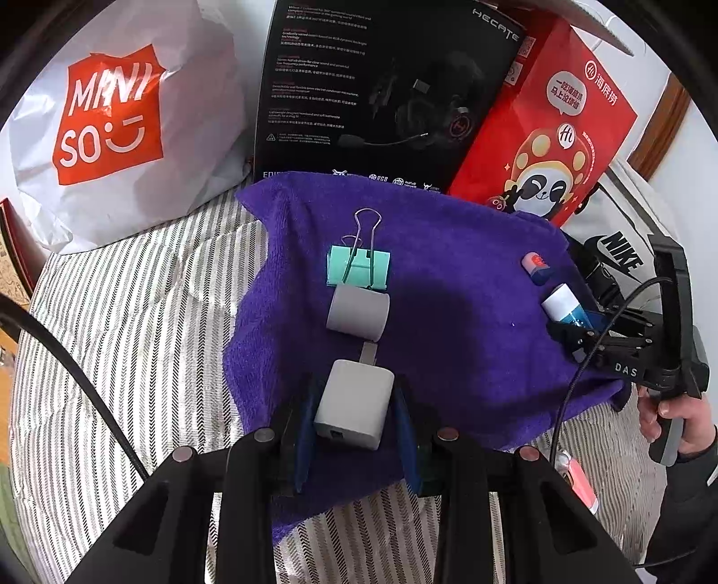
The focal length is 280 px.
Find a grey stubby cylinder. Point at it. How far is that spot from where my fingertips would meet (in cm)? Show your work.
Where the fingertips would meet: at (353, 383), depth ≈ 13.1 cm
Grey stubby cylinder: at (358, 313), depth ≈ 15.1 cm
Ahead = object depth - fingertip depth = 15.1 - 13.1 = 2.0 cm
Right of the fingertips ≈ 0.2 cm
Down from the fingertips ≈ -3.4 cm
Distance = √(ahead² + right² + down²) = √(2.0² + 0.2² + (-3.4)²) = 3.9 cm
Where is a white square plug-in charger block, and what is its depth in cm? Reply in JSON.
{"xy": [355, 404], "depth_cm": 9.9}
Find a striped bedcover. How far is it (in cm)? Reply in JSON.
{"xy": [135, 337], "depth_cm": 13.6}
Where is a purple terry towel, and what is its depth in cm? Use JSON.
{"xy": [471, 315], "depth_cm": 20.5}
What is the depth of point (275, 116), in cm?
17.7
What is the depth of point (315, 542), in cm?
10.5
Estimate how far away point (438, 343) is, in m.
0.183
